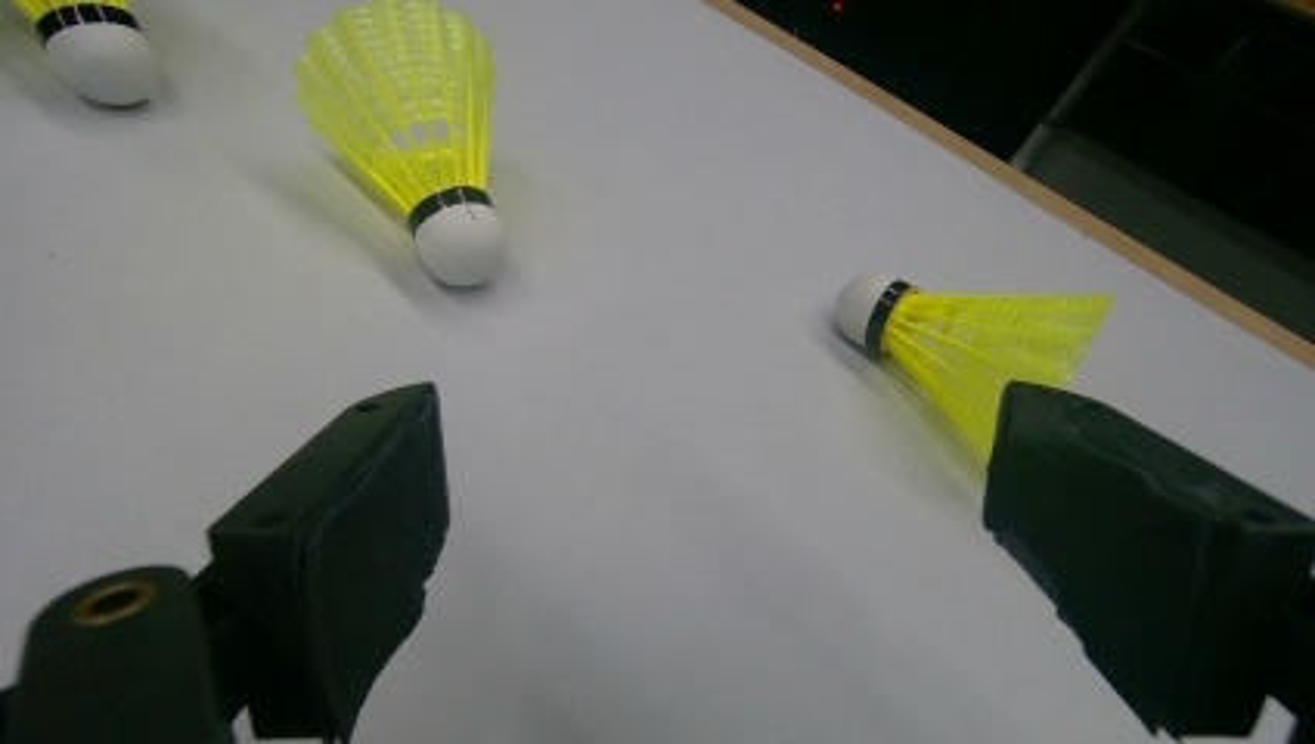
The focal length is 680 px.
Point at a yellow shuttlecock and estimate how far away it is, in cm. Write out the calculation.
Pixel: (395, 66)
Edges: (371, 179), (492, 82)
Span in pixels = sqrt((492 - 371)^2 + (179 - 82)^2) = 155 px
Real span: about 5.0 cm
Distance from the camera = focal length * real span / span in pixels = 680 * 5.0 / 155 = 21.9 cm
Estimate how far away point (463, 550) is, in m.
0.154
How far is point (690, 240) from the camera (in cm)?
26.4
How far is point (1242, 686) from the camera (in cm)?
6.3
